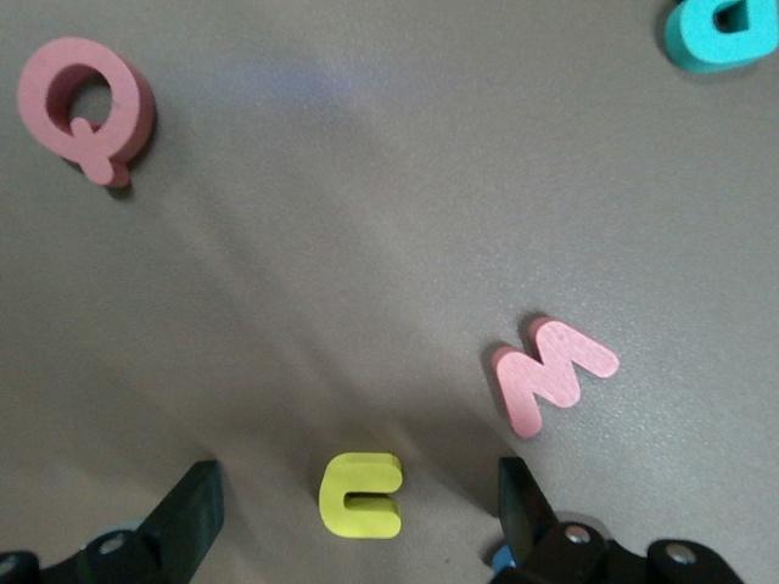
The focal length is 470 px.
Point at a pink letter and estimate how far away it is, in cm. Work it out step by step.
Position in the image: (61, 66)
Edge pixels: (55, 152), (124, 61)
Apparent size = √((124 - 55)² + (152 - 61)²) = 114 px
Actual size ≈ 3.1 cm
Depth = focal length · actual size / apparent size = 470 · 3.1 / 114 = 12.8 cm
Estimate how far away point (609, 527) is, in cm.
14.6
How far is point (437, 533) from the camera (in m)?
0.146
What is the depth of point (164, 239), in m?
0.137
